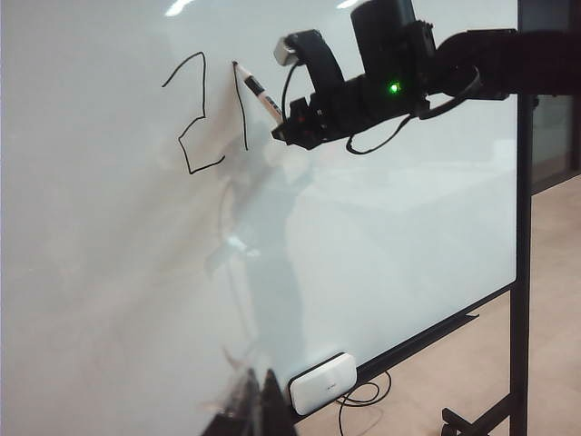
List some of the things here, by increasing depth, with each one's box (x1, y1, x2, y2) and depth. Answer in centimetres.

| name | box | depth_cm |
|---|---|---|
| whiteboard | [2, 0, 517, 436] | 53.5 |
| white whiteboard eraser | [289, 353, 357, 415] | 69.2 |

